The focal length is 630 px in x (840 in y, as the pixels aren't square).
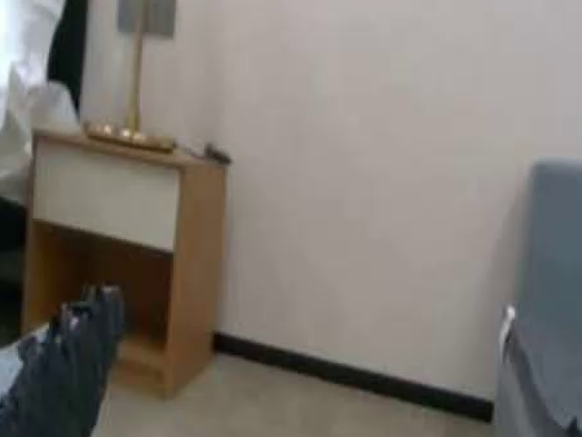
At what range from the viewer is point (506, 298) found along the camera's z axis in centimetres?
174.8

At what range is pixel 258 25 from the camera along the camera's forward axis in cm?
187.8

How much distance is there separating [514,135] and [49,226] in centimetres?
124.4

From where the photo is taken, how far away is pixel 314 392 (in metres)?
1.763

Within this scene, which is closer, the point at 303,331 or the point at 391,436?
the point at 391,436

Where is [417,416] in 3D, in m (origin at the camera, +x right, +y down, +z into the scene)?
(0.355, 0.419, 1.723)

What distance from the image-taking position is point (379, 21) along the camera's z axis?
180.1 centimetres

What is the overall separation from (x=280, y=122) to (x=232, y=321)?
0.467m

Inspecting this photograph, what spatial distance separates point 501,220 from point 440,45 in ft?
1.313

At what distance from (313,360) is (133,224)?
2.075 feet

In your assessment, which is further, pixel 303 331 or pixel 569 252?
pixel 303 331

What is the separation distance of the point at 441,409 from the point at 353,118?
68.3cm

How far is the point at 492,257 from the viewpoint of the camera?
175.2 centimetres

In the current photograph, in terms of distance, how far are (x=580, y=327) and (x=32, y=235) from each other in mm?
1371

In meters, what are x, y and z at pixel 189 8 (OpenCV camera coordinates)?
(-0.292, -0.454, 1.920)

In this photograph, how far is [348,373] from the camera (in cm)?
185.1

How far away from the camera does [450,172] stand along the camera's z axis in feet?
5.811

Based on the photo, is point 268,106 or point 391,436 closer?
point 391,436

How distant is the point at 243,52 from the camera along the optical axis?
1.890 meters

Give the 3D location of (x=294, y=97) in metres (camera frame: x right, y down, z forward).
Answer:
(0.012, -0.257, 1.860)

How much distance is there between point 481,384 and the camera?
177.2 cm
